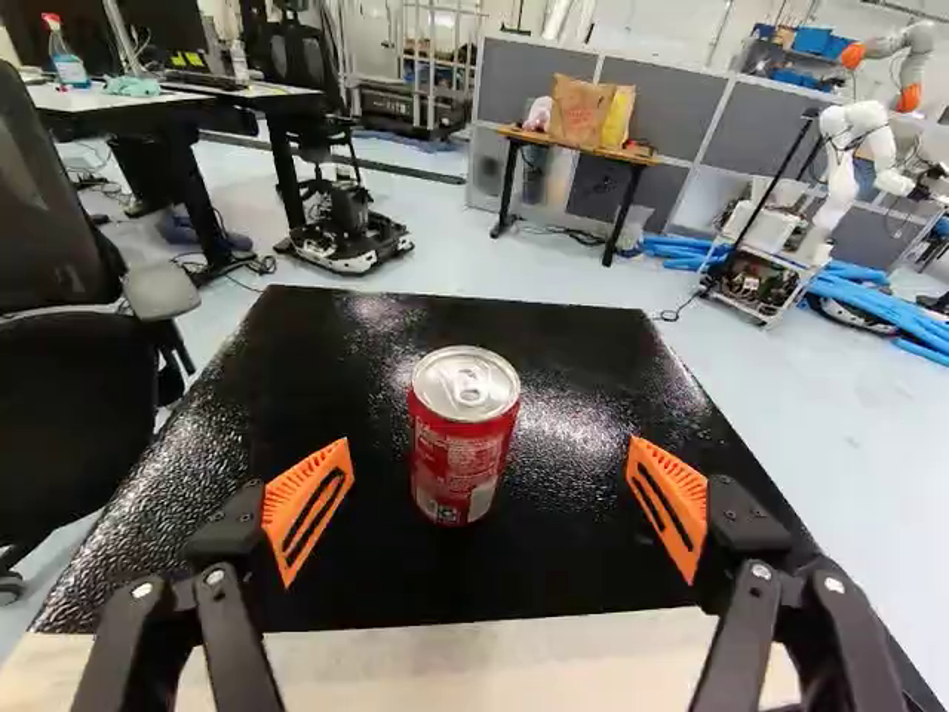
Straight-line distance, the mini fridge to the red soda can?
A: 18.5in B: 8.9in
B
The red soda can — how long is it?
A: 4.3in B: 2.9in
A
I'd like to know the width of the red soda can.
A: 2.0in B: 1.3in
A
